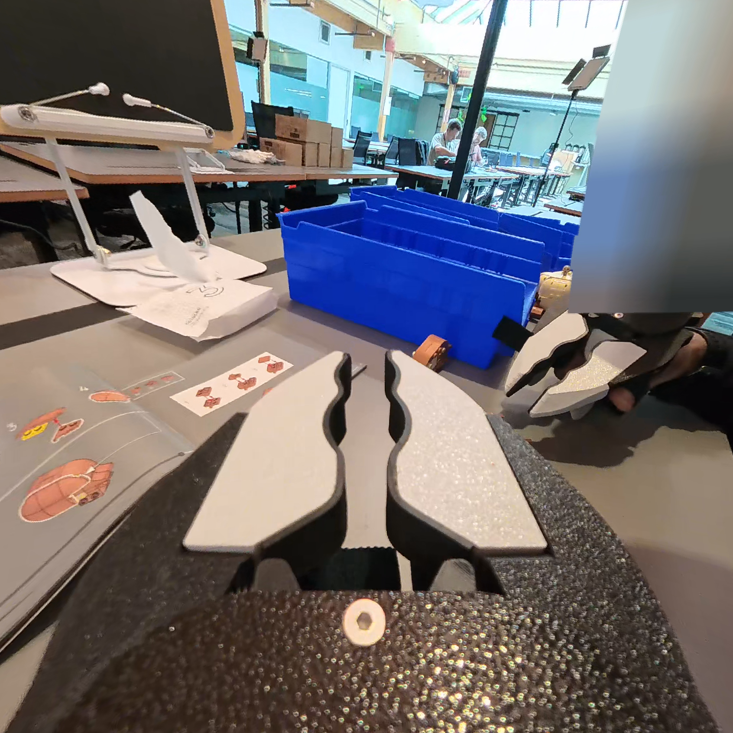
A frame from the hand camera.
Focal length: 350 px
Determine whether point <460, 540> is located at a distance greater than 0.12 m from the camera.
no
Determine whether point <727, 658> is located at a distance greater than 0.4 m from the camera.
no
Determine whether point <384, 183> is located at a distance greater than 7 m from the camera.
no
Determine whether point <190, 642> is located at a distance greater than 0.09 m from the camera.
no
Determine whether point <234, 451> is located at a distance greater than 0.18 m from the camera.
no
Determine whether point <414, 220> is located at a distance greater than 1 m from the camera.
no
